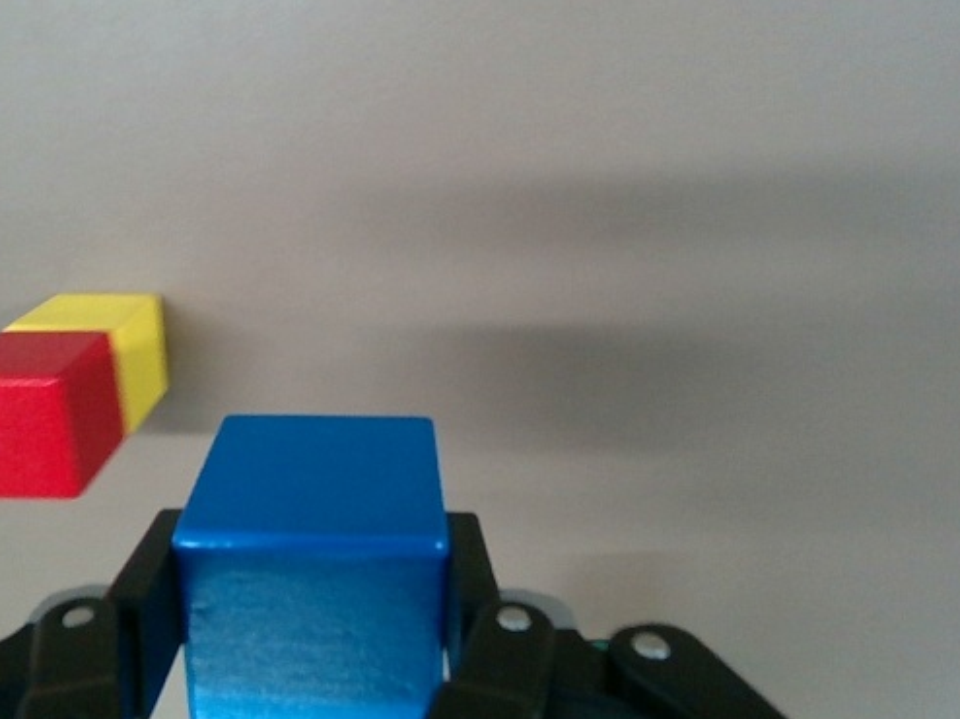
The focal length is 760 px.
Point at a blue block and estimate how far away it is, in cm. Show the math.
Pixel: (308, 580)
Endpoints: (179, 580), (447, 580)
Span in the image = 447 − 179 = 268 px
Physical span ≈ 4.9 cm
Distance from the camera = focal length × physical span / span in the image = 760 × 4.9 / 268 = 13.9 cm
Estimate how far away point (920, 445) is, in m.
0.347
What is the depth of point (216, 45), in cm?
31.7
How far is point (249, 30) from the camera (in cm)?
31.4
